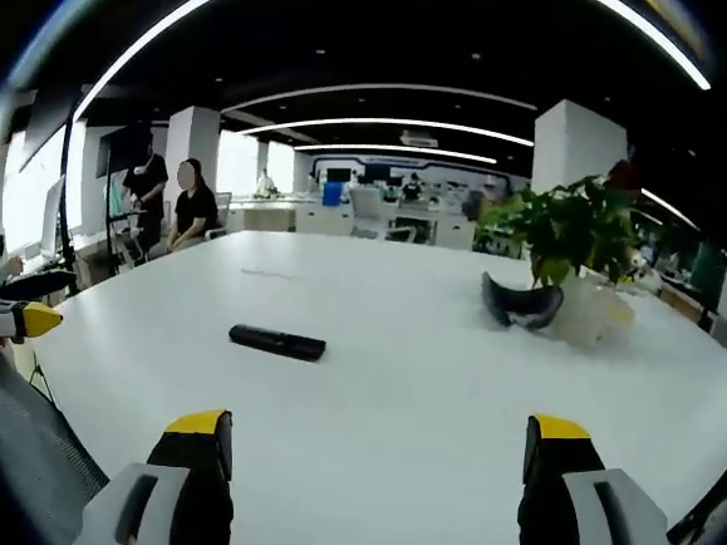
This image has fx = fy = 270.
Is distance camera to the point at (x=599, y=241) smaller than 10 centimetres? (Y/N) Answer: N
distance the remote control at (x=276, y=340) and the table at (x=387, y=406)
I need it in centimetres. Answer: Roughly 18.0 centimetres.
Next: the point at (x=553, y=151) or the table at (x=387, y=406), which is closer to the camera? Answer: The table at (x=387, y=406) is nearer.
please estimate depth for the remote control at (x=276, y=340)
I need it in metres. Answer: 0.350 metres.
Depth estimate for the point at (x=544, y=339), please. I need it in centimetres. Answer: Roughly 39.4 centimetres.
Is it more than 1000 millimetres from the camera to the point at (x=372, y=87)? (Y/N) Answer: Y
